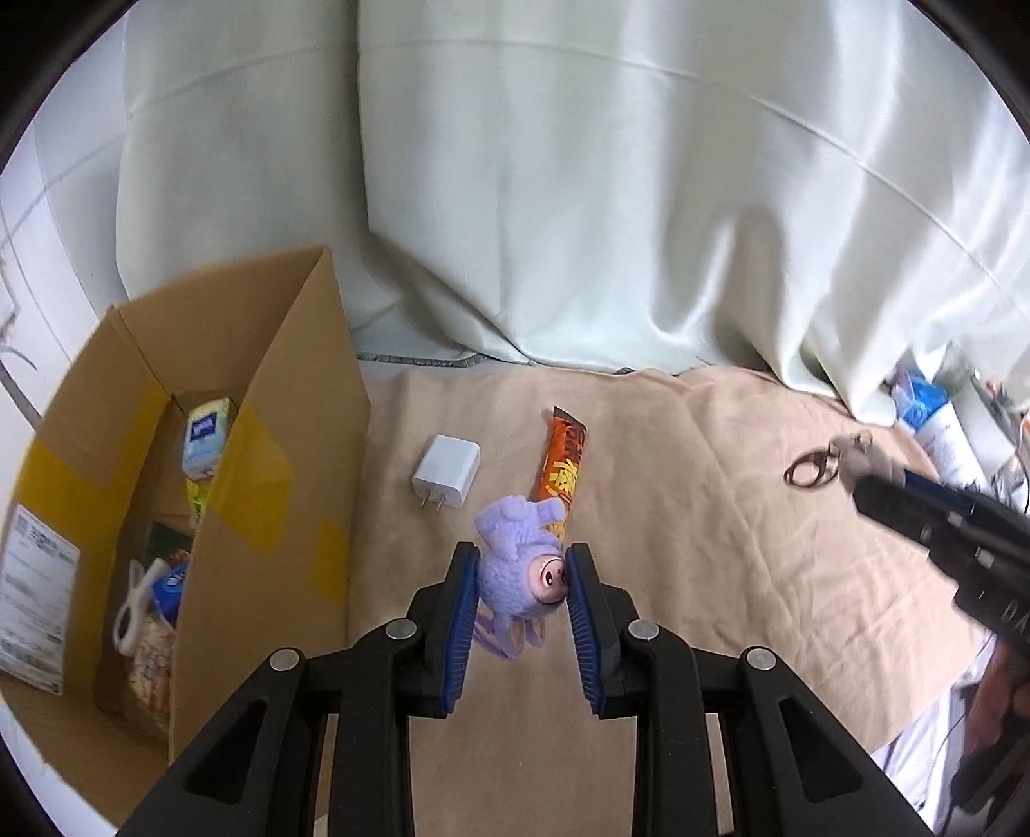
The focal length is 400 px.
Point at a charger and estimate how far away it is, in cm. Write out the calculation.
Pixel: (448, 480)
Endpoints: (433, 503), (458, 438)
Span in pixels = sqrt((458 - 433)^2 + (503 - 438)^2) = 70 px
Physical span: about 4.8 cm
Depth = focal length * physical span / span in pixels = 400 * 4.8 / 70 = 27.4 cm
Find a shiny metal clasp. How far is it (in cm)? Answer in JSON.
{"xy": [813, 472], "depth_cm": 31.0}
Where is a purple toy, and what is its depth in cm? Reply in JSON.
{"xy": [519, 567], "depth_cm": 10.4}
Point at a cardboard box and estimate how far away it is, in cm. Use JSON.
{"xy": [271, 451], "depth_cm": 14.3}
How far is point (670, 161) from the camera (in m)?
0.23
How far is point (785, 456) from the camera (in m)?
0.32
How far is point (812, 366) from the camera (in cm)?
36.7
